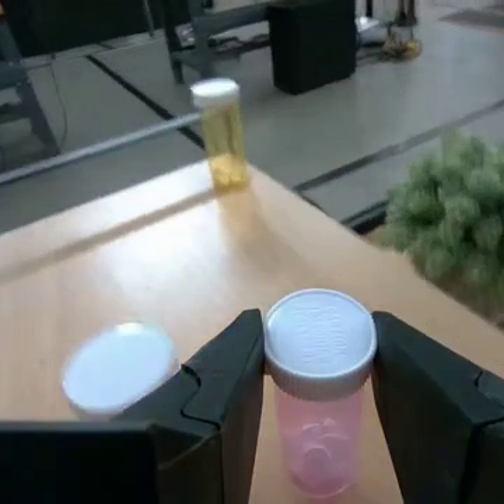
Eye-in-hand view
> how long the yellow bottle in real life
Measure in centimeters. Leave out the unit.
6.6
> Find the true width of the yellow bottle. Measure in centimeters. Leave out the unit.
2.3
